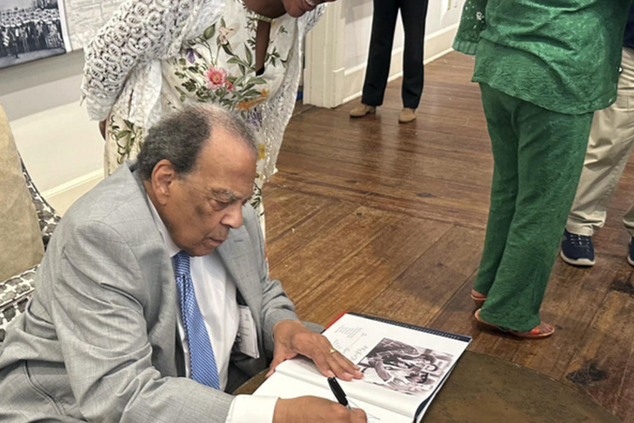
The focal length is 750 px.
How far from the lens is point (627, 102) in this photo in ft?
9.35

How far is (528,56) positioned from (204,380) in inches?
50.5

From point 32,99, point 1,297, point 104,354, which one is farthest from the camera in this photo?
point 32,99

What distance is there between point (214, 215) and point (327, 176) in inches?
104

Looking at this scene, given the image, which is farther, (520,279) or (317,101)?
(317,101)

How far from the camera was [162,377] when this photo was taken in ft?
4.11

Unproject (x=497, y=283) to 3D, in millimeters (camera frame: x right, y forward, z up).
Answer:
(572, 2470, -232)

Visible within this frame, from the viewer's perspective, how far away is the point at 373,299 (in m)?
2.77

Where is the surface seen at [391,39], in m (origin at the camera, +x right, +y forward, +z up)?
(0.46, 4.81, 1.06)

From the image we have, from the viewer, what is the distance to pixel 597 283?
2955 mm

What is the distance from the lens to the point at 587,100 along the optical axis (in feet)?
7.03

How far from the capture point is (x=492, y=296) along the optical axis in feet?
8.20

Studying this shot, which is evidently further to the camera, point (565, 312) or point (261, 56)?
point (565, 312)

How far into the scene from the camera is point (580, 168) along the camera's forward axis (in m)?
2.27

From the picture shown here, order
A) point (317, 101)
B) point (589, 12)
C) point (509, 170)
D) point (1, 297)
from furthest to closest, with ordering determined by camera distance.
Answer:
point (317, 101), point (509, 170), point (589, 12), point (1, 297)

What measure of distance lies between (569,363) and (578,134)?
74cm

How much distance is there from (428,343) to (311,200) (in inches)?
87.7

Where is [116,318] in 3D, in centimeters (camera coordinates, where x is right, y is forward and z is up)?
(-34, 124, -18)

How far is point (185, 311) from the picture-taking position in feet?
4.60

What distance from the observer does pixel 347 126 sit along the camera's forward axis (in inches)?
189

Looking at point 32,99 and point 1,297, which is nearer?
point 1,297

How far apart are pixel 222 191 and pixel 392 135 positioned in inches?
135

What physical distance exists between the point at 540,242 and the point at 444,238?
97 centimetres
